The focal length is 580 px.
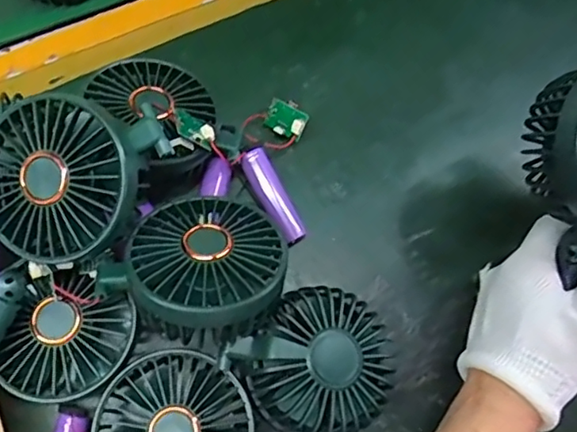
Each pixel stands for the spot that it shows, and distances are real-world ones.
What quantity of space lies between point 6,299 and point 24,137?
8.5 centimetres

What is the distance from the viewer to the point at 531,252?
0.336 meters

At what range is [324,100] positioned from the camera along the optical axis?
1.401ft

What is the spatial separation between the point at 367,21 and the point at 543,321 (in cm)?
25.6

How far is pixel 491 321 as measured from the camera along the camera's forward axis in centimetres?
32.6

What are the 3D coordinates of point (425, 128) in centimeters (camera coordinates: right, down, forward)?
(10.2, -6.6, 44.0)

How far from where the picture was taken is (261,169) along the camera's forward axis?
1.272 feet

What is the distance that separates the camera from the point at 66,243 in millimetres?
296

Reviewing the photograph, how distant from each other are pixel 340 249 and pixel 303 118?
92 mm

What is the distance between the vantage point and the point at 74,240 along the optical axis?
0.968 feet

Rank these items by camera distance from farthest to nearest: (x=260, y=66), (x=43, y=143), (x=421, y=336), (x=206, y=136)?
(x=260, y=66) > (x=421, y=336) > (x=206, y=136) > (x=43, y=143)

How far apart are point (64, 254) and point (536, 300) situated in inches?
9.66

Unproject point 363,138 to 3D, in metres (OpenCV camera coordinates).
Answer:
(0.055, -0.057, 0.428)

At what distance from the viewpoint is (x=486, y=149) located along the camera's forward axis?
1.447ft

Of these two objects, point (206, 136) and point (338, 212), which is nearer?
point (206, 136)

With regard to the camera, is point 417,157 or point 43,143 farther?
point 417,157

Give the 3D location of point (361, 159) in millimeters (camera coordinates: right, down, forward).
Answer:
(52, -41, 423)

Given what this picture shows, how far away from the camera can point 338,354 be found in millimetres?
332

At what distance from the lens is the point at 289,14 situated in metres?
0.434

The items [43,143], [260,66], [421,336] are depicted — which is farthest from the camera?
[260,66]

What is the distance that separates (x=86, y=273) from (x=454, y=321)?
0.771 feet

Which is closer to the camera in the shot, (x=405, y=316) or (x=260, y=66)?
(x=405, y=316)

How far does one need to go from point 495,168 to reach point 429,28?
0.398 ft
